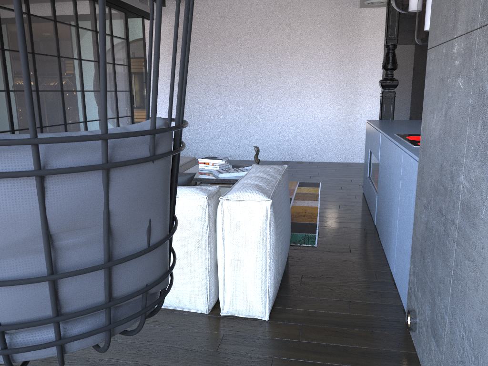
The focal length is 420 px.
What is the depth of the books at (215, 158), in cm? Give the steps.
Edge pixels: (198, 159), (228, 159)
Actual span ≈ 30.5 cm
Span in the image = 228 - 198 = 30 px
Distance from the camera = focal length * actual span / span in the image = 420 * 30.5 / 30 = 427.0 cm
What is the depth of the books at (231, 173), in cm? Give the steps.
Edge pixels: (213, 174), (248, 170)
Actual span ≈ 33.8 cm
Span in the image = sqrt((248 - 213)^2 + (174 - 170)^2) = 35 px
Distance from the camera = focal length * actual span / span in the image = 420 * 33.8 / 35 = 405.6 cm
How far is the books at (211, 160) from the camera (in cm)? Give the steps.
Edge pixels: (197, 160), (227, 160)
Actual span ≈ 30.8 cm
Span in the image = 227 - 197 = 30 px
Distance from the camera = focal length * actual span / span in the image = 420 * 30.8 / 30 = 431.2 cm
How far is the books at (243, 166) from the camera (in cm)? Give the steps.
Edge pixels: (231, 165), (251, 166)
Actual span ≈ 19.8 cm
Span in the image = sqrt((251 - 231)^2 + (166 - 165)^2) = 20 px
Distance from the camera = focal length * actual span / span in the image = 420 * 19.8 / 20 = 415.8 cm
